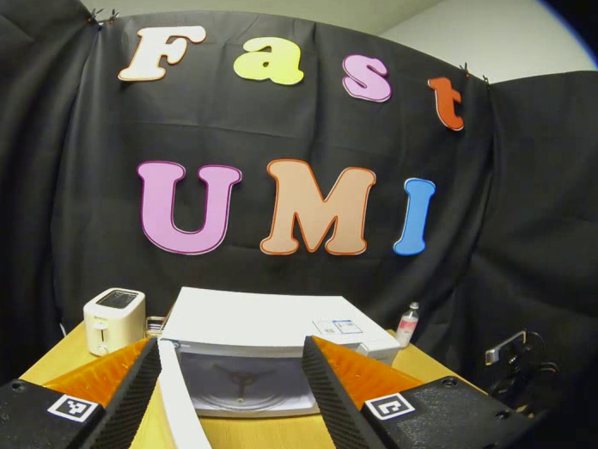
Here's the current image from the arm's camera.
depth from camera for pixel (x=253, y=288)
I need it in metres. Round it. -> 0.80 m
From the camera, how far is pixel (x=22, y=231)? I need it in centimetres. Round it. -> 48 cm
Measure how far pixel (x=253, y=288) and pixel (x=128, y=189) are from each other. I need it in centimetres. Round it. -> 50 cm
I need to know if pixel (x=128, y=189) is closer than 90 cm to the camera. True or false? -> true
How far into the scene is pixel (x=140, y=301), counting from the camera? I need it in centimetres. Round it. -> 58 cm
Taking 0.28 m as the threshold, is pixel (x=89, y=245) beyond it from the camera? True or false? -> true
